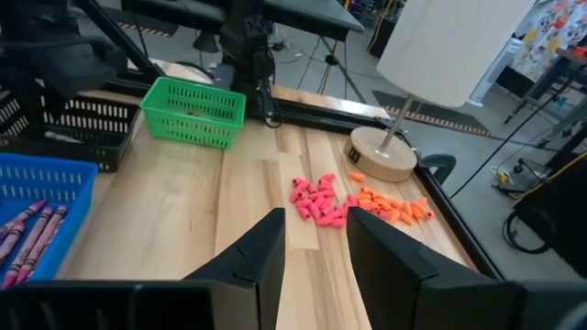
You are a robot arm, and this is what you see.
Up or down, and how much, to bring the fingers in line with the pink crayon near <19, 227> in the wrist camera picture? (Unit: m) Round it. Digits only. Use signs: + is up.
-0.10
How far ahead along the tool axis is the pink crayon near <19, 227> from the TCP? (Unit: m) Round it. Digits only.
0.16
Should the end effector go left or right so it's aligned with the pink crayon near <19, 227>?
left
